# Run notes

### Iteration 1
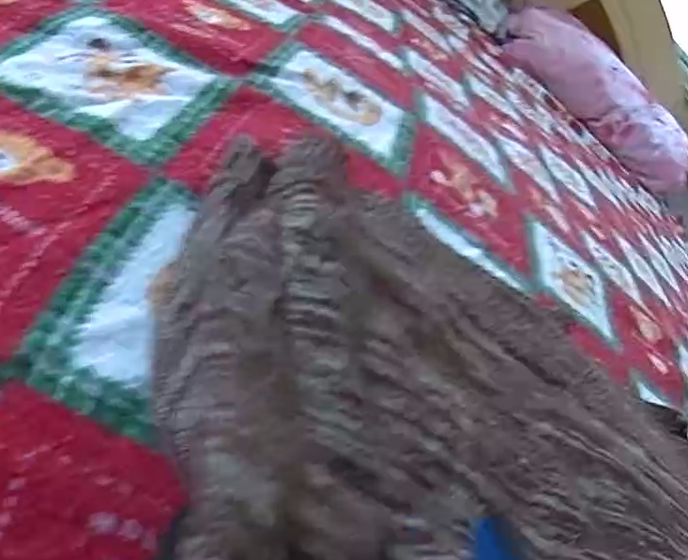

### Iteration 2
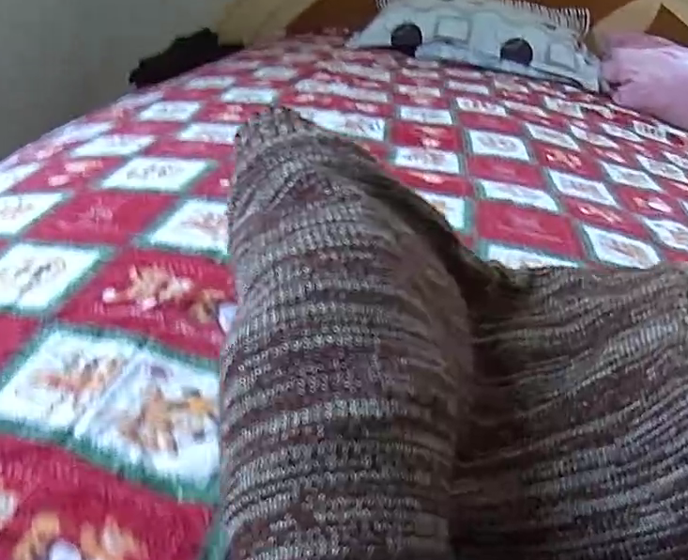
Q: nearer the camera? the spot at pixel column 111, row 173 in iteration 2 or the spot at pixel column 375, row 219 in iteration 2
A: spot at pixel column 375, row 219 in iteration 2
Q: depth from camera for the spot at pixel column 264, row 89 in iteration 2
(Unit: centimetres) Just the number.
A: 86.6

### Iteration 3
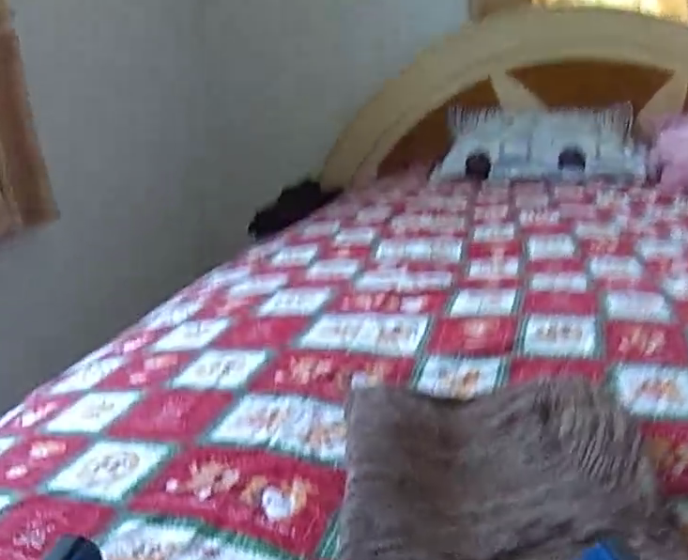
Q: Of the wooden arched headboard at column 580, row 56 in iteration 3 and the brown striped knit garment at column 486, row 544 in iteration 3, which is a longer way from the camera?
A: wooden arched headboard
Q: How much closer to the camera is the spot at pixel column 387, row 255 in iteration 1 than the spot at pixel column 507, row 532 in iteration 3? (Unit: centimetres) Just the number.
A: 8.3
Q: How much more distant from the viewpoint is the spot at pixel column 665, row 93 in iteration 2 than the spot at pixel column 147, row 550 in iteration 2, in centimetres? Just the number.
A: 96.1
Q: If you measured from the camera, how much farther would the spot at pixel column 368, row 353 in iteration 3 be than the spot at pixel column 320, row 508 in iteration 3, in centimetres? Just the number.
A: 22.9
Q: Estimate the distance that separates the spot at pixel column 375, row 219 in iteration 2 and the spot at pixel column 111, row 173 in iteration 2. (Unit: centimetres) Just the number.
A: 45.9
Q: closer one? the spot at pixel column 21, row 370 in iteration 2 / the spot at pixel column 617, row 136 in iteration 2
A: spot at pixel column 21, row 370 in iteration 2
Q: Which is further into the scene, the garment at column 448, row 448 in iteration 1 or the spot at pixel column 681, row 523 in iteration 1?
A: spot at pixel column 681, row 523 in iteration 1
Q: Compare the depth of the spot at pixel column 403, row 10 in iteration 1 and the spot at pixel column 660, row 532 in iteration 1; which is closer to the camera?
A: spot at pixel column 660, row 532 in iteration 1
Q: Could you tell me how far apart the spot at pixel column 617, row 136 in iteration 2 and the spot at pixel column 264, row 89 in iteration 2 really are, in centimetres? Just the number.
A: 59.4
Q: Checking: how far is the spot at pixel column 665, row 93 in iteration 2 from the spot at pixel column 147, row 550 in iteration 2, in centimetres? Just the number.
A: 138.9
